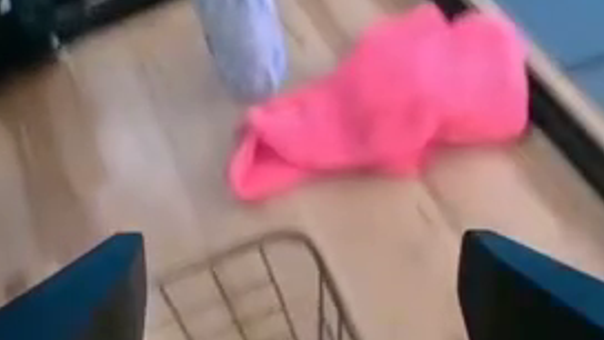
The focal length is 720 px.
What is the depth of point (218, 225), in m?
0.532
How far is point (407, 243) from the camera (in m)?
0.493
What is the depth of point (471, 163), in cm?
52.0
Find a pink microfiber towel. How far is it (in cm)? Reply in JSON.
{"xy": [425, 90], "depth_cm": 52.6}
